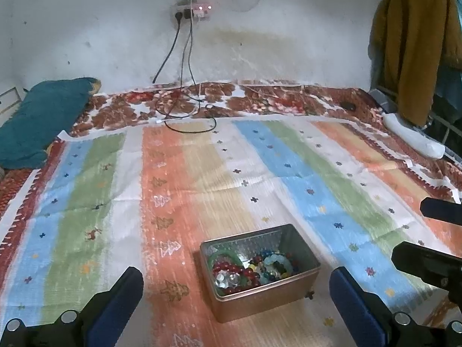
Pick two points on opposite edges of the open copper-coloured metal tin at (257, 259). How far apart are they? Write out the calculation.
True size ~ 11.2 cm
Opposite edges: (250, 232), (271, 309)
Size in pixels = sqrt((271 - 250)**2 + (309 - 232)**2) = 80 px
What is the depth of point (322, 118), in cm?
95.8
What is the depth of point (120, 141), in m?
0.653
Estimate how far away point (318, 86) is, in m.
1.164
